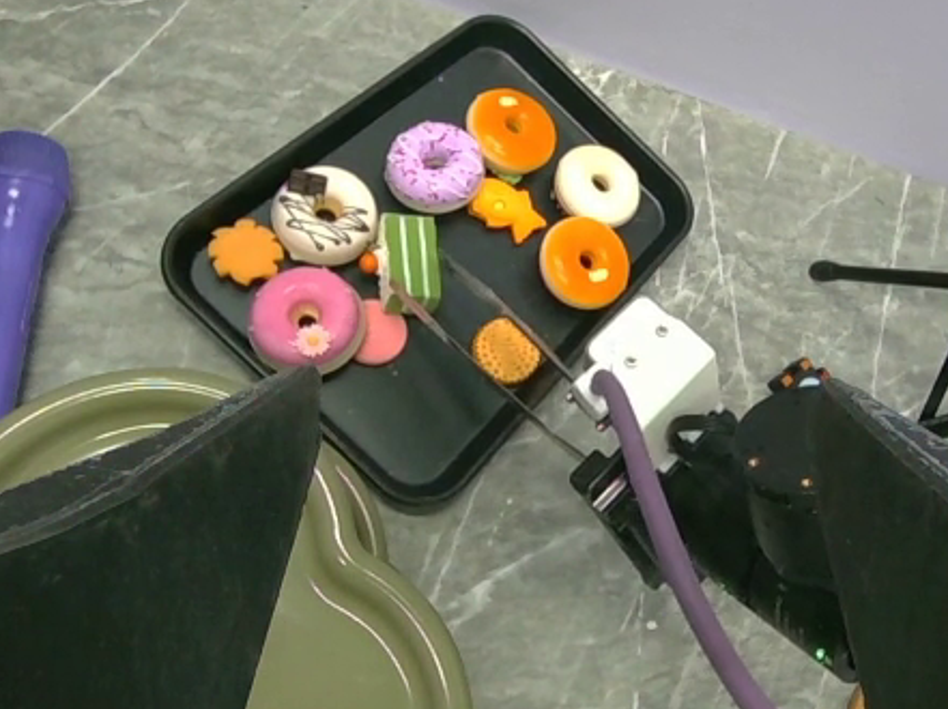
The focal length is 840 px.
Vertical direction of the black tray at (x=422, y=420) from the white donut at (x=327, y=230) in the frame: down
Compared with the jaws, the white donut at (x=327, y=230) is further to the left in the image.
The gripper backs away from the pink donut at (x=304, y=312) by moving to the right.
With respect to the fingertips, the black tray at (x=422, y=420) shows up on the left side of the frame.
